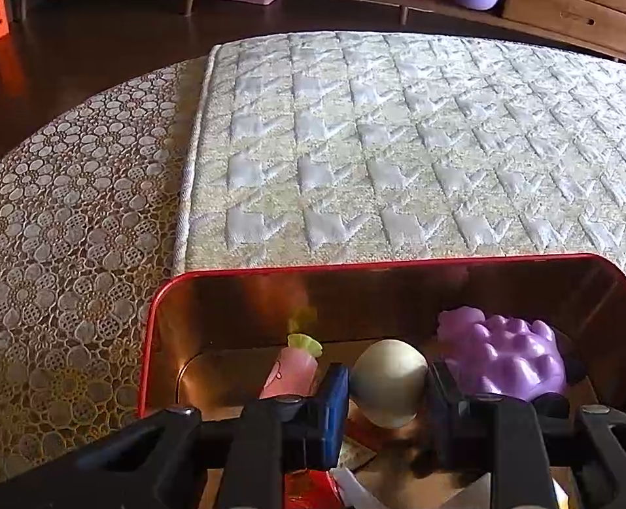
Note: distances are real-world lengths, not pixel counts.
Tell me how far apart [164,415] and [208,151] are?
240mm

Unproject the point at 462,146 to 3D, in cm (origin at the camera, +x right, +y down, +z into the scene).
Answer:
(10.3, -7.6, 32.7)

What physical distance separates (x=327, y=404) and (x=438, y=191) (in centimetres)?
21.9

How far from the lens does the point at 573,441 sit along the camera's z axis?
0.266ft

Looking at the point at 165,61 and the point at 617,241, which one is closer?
the point at 617,241

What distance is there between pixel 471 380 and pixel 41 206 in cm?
27.5

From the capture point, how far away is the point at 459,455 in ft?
0.299

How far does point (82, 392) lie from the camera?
8.01 inches

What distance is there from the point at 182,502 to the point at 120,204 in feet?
0.804

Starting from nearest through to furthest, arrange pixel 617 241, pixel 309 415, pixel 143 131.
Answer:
pixel 309 415, pixel 617 241, pixel 143 131

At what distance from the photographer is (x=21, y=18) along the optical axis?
5.508 feet

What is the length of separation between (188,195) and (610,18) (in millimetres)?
1615

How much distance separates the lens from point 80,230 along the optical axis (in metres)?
0.271

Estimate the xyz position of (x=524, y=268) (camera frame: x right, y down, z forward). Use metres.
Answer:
(0.081, 0.005, 0.177)

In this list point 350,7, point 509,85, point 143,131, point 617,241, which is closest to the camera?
point 617,241

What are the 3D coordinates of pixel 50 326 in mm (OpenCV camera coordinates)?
(-138, 36, 226)

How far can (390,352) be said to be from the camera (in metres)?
0.137

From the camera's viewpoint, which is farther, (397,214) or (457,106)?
(457,106)

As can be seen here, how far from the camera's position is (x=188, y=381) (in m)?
0.196

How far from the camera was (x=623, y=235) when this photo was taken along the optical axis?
0.909 feet

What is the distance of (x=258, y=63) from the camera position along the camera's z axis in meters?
0.373

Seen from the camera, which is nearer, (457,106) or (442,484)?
(442,484)

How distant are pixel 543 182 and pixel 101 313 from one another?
0.945ft
